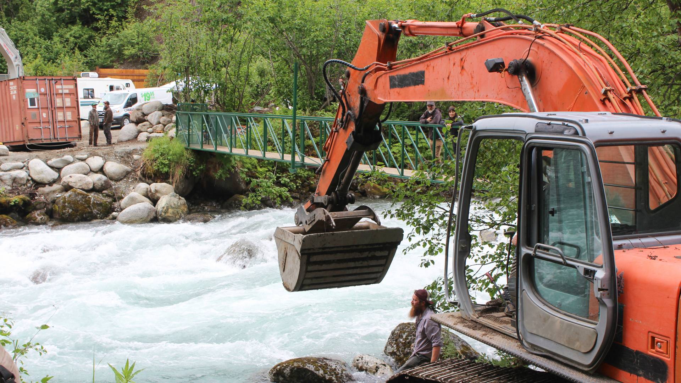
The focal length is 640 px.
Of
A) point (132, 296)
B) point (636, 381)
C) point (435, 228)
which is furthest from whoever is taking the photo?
point (132, 296)

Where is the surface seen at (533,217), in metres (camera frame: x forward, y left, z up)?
(3.68, -1.11, -0.15)

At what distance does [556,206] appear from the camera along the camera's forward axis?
359 cm

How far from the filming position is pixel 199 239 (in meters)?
15.6

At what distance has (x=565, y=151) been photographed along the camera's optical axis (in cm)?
352

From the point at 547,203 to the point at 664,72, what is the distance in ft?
13.9

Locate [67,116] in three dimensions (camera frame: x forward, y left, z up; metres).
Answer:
(20.28, 8.65, 2.38)

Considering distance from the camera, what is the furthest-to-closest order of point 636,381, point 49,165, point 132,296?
1. point 49,165
2. point 132,296
3. point 636,381

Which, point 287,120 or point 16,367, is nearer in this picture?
point 16,367

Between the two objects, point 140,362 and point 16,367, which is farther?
point 140,362

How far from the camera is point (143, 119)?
23.4 m

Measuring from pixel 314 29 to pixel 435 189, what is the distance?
1614 centimetres

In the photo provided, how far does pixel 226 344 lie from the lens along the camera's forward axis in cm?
979

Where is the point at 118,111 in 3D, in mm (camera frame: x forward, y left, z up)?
(25781, 8950, 3236)

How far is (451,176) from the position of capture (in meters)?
7.35

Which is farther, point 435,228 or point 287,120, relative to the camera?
point 287,120

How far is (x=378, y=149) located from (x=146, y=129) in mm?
11121

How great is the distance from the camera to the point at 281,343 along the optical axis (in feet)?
32.3

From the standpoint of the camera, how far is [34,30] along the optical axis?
36969mm

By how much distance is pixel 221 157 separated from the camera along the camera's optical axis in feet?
63.9

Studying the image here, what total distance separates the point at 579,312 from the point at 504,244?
3042 millimetres

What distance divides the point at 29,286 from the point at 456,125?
378 inches

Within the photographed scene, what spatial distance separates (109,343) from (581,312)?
8144mm
